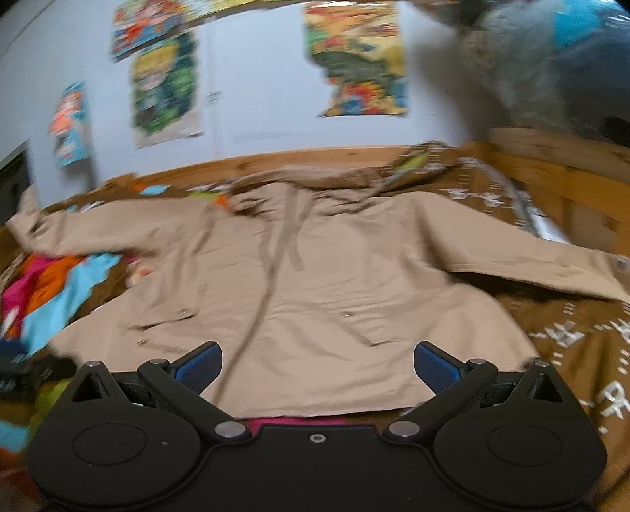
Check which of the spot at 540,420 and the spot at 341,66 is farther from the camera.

the spot at 341,66

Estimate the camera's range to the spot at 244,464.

Looks like 4.3 cm.

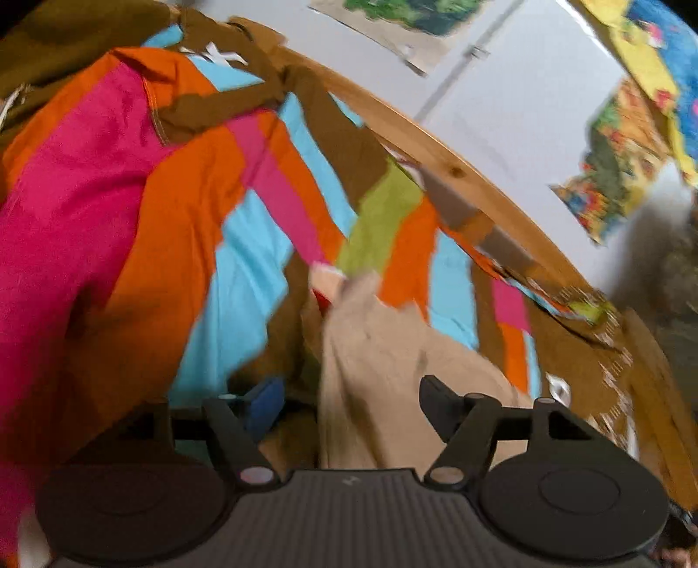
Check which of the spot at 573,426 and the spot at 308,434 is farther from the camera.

the spot at 308,434

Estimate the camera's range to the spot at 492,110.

Looks like 49.9 cm.

